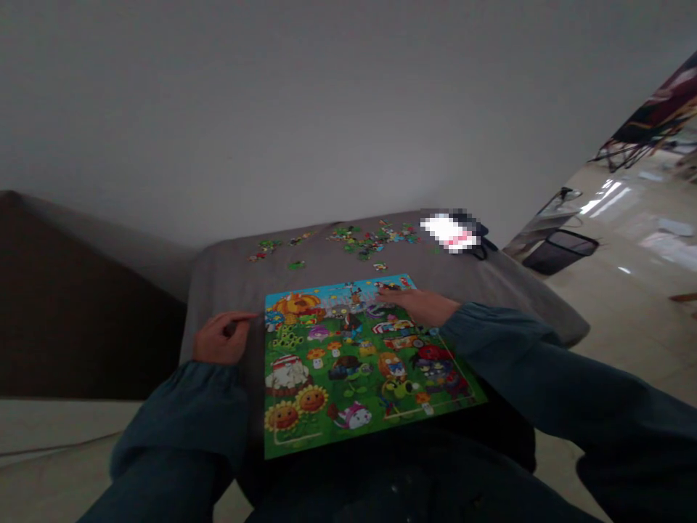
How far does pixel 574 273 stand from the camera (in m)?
1.21

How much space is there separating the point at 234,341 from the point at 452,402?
328mm

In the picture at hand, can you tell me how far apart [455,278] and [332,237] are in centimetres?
32.1

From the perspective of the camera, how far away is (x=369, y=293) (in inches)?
18.30

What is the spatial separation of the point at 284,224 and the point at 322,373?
53.0 cm

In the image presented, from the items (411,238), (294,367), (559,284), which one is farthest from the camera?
(559,284)

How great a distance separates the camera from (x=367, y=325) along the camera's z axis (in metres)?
0.41

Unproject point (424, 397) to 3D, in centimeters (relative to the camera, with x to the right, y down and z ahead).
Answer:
(10.6, 25.3, 32.0)

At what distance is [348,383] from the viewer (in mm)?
338

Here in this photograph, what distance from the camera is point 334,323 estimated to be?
417 mm

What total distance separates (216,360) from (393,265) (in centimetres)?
38.6

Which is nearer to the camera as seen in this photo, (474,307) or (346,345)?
(474,307)

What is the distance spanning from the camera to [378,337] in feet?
1.29

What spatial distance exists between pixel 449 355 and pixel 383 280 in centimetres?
21.2

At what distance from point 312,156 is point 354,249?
1.551 ft

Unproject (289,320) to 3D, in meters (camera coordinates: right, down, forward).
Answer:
(-0.105, 0.142, 0.423)

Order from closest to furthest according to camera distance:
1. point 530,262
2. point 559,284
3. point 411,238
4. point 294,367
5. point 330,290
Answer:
1. point 294,367
2. point 330,290
3. point 411,238
4. point 559,284
5. point 530,262

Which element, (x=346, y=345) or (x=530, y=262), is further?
(x=530, y=262)

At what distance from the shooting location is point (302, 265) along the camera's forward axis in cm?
52.8

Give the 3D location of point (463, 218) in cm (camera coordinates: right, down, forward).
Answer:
(29.1, -14.5, 58.0)

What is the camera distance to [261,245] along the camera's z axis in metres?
0.58

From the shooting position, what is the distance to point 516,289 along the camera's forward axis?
47.4 cm

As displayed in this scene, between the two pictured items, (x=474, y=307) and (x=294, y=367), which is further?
(x=294, y=367)
